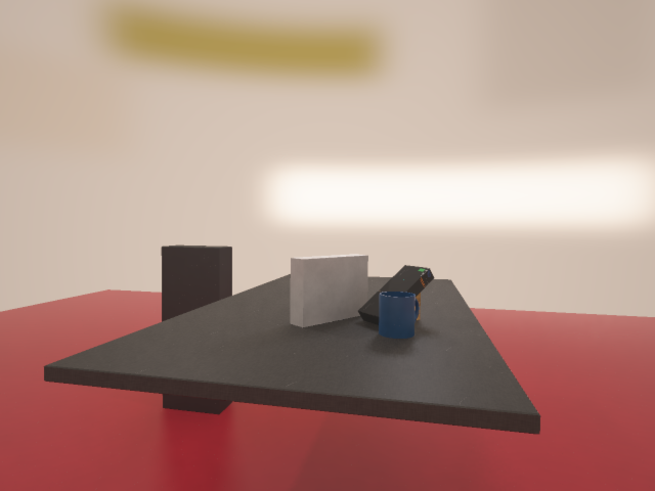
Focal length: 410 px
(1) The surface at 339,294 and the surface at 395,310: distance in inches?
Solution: 9 inches
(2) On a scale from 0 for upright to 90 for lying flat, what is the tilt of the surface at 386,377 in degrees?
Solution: 90 degrees
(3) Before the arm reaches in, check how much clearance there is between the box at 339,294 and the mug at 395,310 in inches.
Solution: 6 inches
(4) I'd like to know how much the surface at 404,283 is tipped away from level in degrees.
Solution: 34 degrees
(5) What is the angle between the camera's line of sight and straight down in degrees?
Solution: 87 degrees
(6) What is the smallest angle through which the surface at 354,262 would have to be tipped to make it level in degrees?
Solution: 90 degrees
